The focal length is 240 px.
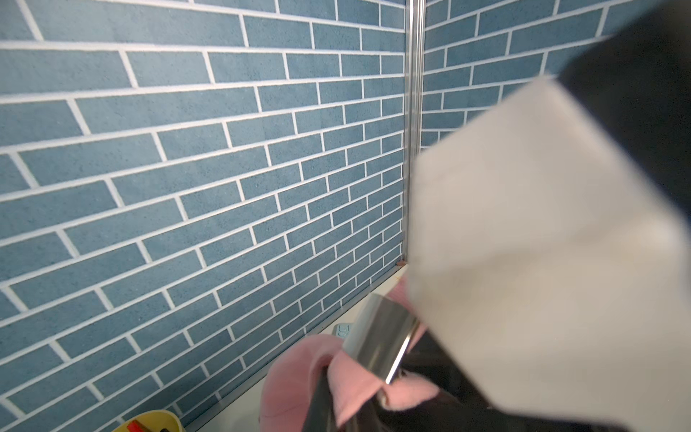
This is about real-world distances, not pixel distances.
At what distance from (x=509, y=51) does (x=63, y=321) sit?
841 millimetres

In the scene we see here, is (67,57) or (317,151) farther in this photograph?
(317,151)

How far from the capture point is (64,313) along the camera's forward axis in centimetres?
31.3

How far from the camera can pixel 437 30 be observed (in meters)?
0.551

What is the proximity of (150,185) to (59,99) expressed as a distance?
0.375ft

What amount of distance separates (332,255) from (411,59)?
1.620ft

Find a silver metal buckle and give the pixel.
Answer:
[382,337]

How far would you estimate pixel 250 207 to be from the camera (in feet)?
1.437

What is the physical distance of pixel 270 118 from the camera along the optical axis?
42.2 cm

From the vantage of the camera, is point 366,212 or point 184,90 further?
point 366,212

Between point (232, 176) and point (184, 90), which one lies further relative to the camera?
point (232, 176)

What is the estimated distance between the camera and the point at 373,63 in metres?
0.536

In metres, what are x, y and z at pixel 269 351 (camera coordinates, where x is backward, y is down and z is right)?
(-0.558, 0.258, -0.157)

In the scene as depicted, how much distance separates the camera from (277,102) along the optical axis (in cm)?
42.2

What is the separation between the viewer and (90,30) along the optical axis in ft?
0.878

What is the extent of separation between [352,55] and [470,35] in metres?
0.257

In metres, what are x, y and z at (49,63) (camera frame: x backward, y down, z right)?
(-0.255, -0.167, -0.303)

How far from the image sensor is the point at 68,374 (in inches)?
13.05
